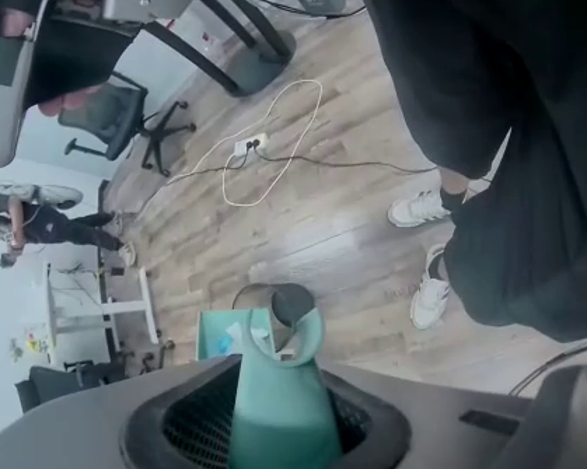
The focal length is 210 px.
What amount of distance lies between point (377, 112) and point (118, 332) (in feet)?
9.110

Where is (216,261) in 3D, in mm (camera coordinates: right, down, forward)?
(-417, 143, 1090)

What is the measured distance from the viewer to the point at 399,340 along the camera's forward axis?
67.9 cm

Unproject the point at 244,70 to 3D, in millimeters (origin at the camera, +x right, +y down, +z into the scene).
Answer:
(-298, -1141, 1253)

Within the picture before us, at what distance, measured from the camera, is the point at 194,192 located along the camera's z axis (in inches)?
49.81

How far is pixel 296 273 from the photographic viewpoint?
2.902ft

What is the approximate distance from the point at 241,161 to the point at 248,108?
1.201 ft

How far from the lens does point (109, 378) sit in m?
0.777

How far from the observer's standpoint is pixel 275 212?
3.192ft

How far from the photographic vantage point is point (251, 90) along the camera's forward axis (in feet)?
3.892

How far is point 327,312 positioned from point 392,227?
16.05 inches

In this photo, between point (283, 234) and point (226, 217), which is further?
point (226, 217)

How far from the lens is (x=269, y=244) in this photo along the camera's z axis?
96.0cm

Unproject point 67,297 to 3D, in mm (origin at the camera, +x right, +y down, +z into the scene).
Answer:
(-2316, 618, 1399)

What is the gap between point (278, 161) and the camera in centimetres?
101.1

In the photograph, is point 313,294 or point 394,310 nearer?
point 394,310

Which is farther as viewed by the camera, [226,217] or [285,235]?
[226,217]

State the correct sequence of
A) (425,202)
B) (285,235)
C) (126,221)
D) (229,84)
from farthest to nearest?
(126,221), (229,84), (285,235), (425,202)

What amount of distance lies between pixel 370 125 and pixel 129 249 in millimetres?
1979

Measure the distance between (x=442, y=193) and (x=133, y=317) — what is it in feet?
7.334

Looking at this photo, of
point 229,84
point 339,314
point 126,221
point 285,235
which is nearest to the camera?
point 339,314

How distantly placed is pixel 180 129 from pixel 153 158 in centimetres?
52.6

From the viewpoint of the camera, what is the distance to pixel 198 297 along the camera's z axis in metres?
1.120
